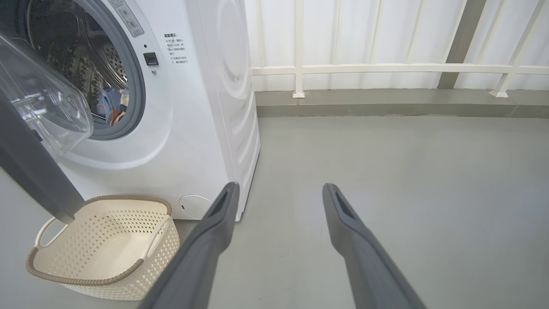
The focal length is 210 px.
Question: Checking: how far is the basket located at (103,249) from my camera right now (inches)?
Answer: 21.9

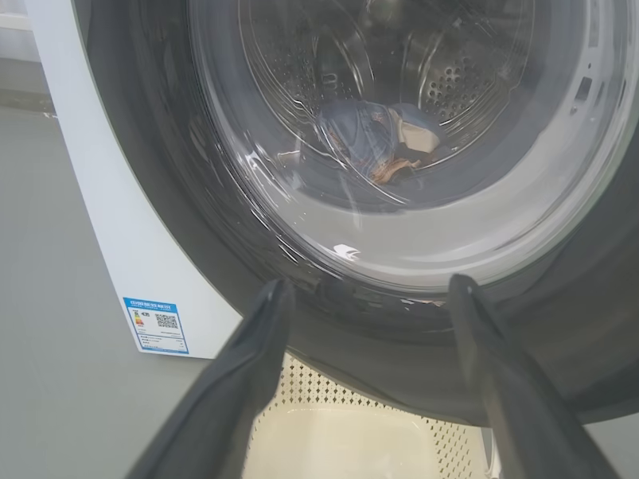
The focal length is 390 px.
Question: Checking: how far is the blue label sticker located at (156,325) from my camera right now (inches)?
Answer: 21.0

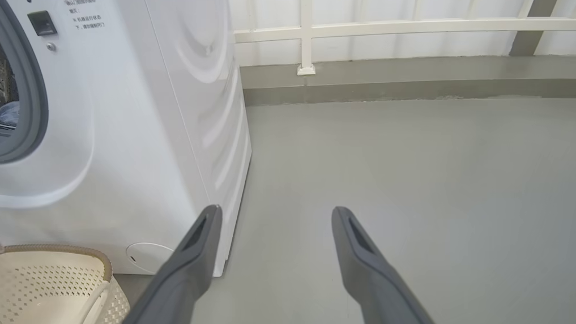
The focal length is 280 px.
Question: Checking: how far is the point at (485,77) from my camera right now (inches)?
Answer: 38.6

